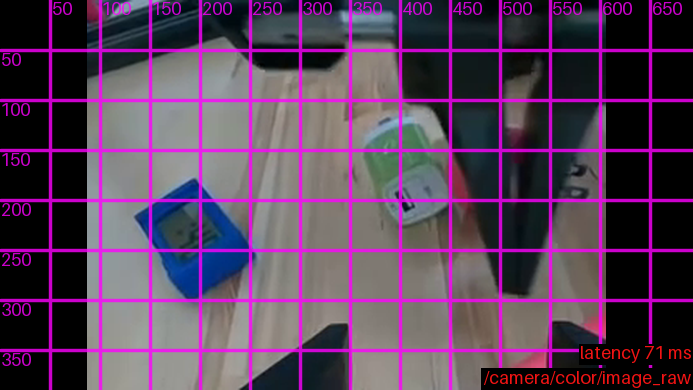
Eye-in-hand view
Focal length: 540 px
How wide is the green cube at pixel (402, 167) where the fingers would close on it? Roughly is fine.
0.03 meters
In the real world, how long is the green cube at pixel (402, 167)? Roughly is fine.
0.04 meters
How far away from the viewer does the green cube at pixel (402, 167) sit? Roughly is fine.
0.21 meters
